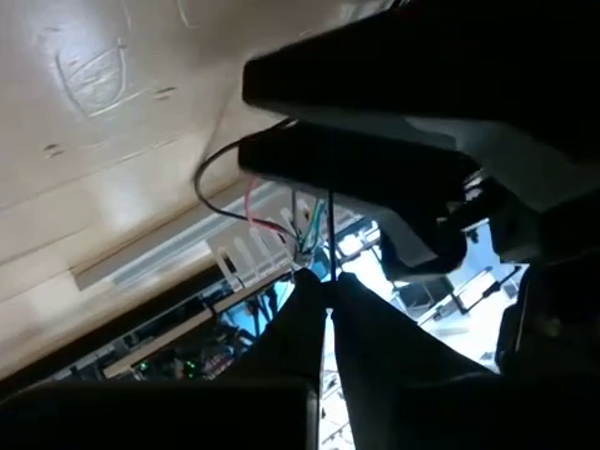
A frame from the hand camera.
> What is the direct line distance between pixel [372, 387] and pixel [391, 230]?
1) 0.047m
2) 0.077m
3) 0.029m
2) 0.077m
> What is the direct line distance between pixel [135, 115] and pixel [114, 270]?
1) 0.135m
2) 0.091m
1) 0.135m
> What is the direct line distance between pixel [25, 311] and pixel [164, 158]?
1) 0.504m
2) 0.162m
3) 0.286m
2) 0.162m
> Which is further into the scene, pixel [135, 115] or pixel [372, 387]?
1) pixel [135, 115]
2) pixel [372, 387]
1) pixel [135, 115]
